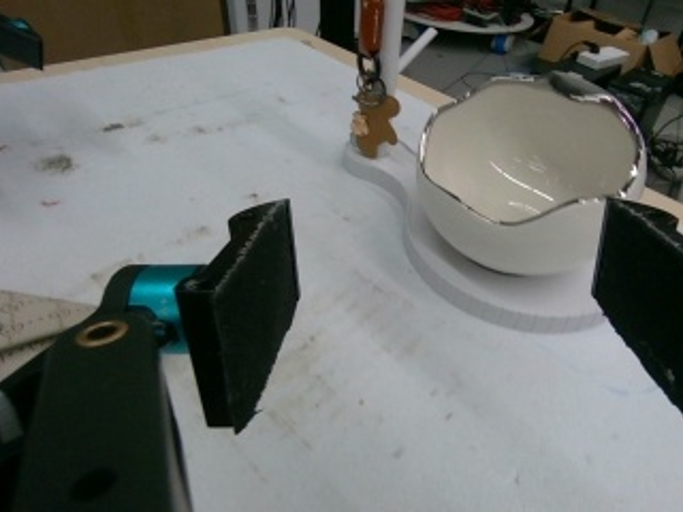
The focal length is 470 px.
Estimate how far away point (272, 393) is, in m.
0.232
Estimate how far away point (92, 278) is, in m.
0.275
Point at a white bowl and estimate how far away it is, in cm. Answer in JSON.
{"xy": [534, 148], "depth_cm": 32.3}
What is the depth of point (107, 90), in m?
0.462
